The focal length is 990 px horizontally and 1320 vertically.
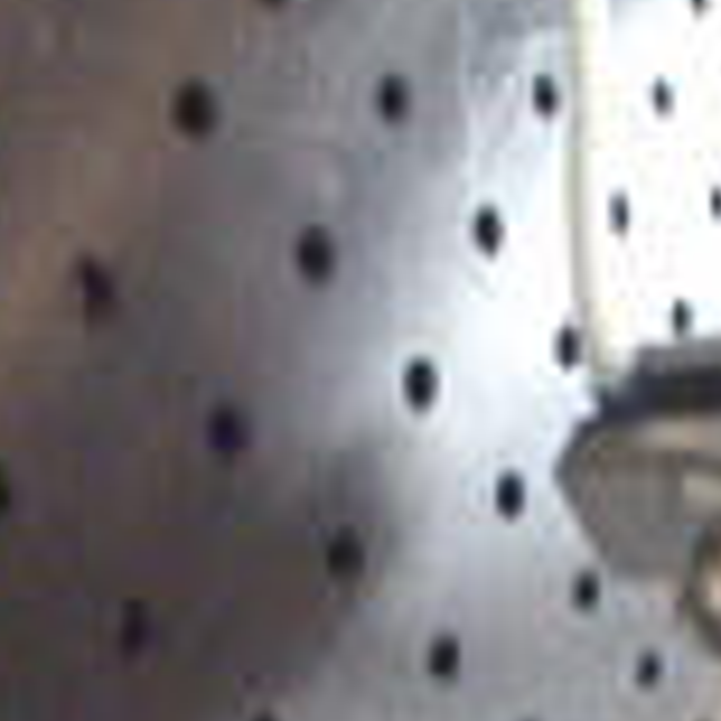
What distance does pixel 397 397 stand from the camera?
0.15 meters

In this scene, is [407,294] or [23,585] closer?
[23,585]

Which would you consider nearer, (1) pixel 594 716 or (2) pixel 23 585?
(2) pixel 23 585

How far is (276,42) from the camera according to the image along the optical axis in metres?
0.14

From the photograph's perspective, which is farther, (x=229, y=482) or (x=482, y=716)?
(x=482, y=716)

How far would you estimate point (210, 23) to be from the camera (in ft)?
0.45

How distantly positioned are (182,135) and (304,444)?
1.50 inches

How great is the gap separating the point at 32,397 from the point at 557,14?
0.11 metres

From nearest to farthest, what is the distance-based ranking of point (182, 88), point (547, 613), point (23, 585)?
point (23, 585) < point (182, 88) < point (547, 613)

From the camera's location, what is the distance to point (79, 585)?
12.4cm

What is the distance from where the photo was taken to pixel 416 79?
0.16 metres

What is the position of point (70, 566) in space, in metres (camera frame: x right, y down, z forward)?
(-0.038, 0.020, 0.124)

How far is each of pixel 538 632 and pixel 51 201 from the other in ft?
0.33

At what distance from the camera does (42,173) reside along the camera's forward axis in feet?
0.40

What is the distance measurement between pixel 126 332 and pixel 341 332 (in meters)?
0.03

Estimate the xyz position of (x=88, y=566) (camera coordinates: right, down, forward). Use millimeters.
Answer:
(-36, 20, 125)

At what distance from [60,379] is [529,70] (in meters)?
0.09

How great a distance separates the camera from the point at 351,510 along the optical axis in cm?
14.9

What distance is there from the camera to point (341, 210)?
14.9 centimetres

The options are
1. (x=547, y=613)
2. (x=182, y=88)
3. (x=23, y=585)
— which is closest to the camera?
(x=23, y=585)

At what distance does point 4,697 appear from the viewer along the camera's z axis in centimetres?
11.8

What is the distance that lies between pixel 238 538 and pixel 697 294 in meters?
0.11

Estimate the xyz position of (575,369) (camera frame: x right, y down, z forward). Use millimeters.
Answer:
(39, 1, 178)
